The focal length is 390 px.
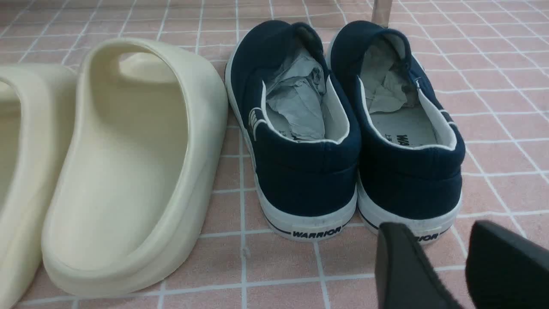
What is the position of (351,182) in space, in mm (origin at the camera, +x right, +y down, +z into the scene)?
(48, 16, 246)

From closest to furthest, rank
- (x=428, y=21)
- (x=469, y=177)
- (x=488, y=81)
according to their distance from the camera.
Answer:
(x=469, y=177) < (x=488, y=81) < (x=428, y=21)

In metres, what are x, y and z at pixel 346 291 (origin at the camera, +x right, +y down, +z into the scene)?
(0.044, 0.081, 0.237)

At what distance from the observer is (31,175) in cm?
24.8

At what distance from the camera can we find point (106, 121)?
305mm

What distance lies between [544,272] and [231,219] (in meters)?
0.211

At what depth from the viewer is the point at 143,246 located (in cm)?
22.2

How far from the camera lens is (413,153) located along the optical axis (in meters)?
0.220

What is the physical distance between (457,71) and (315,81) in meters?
0.203

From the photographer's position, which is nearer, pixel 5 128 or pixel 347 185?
pixel 347 185

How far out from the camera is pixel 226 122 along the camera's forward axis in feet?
1.140

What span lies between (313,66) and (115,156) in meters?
0.171

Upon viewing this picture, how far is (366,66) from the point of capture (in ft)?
1.085

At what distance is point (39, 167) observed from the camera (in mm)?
255

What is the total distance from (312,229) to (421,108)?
0.126 m

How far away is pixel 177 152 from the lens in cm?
30.2

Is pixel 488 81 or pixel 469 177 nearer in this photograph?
pixel 469 177

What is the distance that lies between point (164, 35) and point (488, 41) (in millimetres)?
401

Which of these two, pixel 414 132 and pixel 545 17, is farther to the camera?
pixel 545 17

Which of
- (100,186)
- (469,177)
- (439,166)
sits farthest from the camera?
(469,177)

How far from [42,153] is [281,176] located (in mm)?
161

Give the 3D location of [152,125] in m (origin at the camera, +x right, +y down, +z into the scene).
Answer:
(-0.103, -0.027, 0.326)

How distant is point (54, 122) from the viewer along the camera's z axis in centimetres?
27.5
